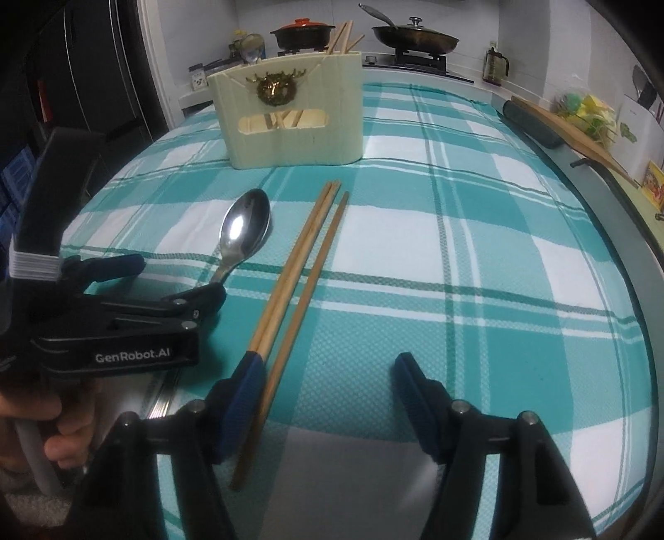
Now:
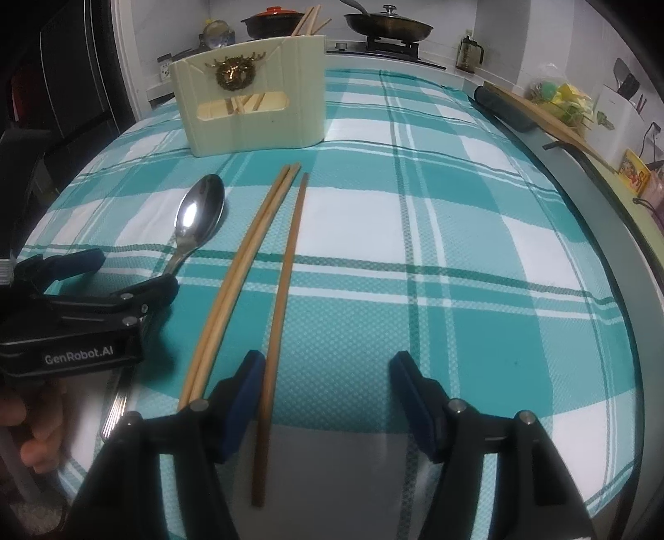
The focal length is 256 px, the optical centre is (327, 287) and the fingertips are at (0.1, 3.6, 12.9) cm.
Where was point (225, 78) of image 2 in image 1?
[266, 93]
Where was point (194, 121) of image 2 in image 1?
[234, 134]
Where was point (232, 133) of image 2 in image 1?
[273, 148]
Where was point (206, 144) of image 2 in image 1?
[246, 157]
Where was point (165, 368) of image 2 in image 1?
[211, 373]
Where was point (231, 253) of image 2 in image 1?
[278, 267]
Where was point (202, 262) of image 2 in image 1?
[248, 275]
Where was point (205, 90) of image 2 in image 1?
[246, 104]
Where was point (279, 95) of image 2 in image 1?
[318, 112]
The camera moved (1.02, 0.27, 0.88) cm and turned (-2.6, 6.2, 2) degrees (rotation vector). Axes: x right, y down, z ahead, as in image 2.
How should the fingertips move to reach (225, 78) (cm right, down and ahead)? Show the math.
Match in image 1: (266, 93)
Lens distortion: too large to triangulate
Depth: about 16.3 cm
Right of the camera: about -9.5 cm
Down from the camera: about -19.4 cm
From the fingertips = (right, down, depth) - fingertips = (-9.5, -19.4, 16.3) - (0.1, 3.6, 12.9) = (-9.6, -23.0, 3.4) cm
Between the fingers? no
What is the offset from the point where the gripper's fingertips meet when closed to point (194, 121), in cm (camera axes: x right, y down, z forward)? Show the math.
Match in image 1: (234, 134)
Lens distortion: too large to triangulate
Depth: about 20.1 cm
Right of the camera: about -14.1 cm
Down from the camera: about -17.5 cm
From the fingertips = (right, down, depth) - fingertips = (-14.1, -17.5, 20.1) - (0.1, 3.6, 12.9) = (-14.2, -21.1, 7.2) cm
Between the fingers? no
